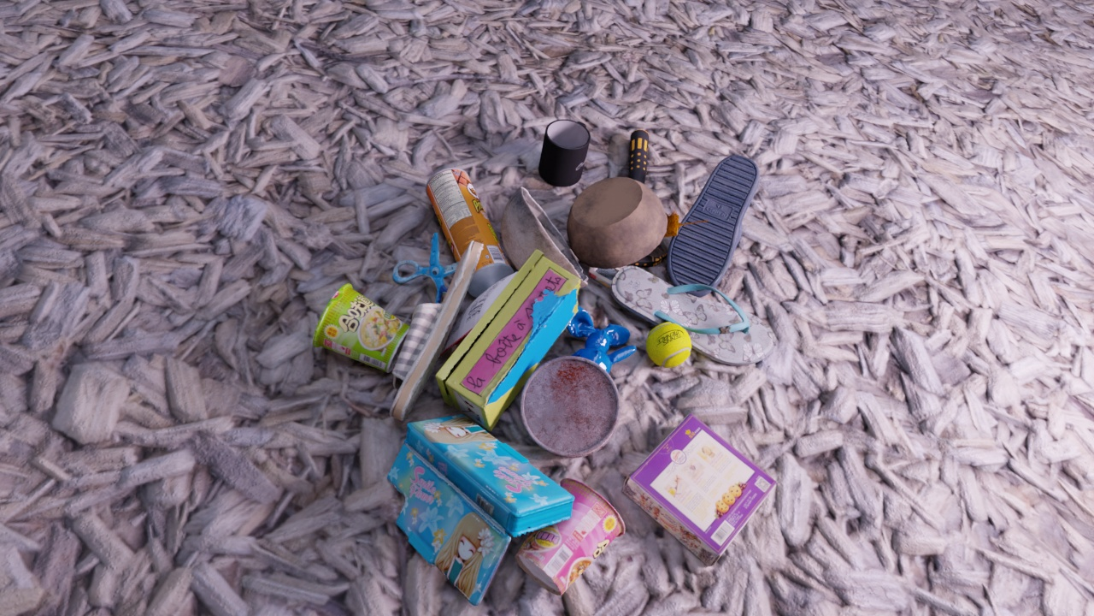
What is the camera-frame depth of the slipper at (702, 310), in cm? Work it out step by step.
Edges: (617, 270), (767, 356)
Actual span parallel to the image plane ≈ 26.2 cm
Apparent span = √((767 − 617)² + (356 − 270)²) = 173 px
Focal length ≈ 780 px
Depth = focal length × actual span ÷ apparent span = 780 × 26.2 ÷ 173 = 118.1 cm
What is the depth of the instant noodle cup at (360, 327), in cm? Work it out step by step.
Edges: (323, 311), (400, 345)
Actual span parallel to the image plane ≈ 11.5 cm
Apparent span = √((400 − 323)² + (345 − 311)²) = 84 px
Depth = focal length × actual span ÷ apparent span = 780 × 11.5 ÷ 84 = 106.8 cm
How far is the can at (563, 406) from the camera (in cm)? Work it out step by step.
Edges: (569, 355), (569, 457)
Actual span parallel to the image plane ≈ 13.5 cm
Apparent span = 457 − 355 = 102 px
Depth = focal length × actual span ÷ apparent span = 780 × 13.5 ÷ 102 = 103.2 cm
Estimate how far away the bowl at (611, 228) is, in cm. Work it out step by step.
Edges: (566, 224), (667, 224)
Actual span parallel to the image plane ≈ 16.0 cm
Apparent span = 667 − 566 = 101 px
Depth = focal length × actual span ÷ apparent span = 780 × 16.0 ÷ 101 = 123.6 cm
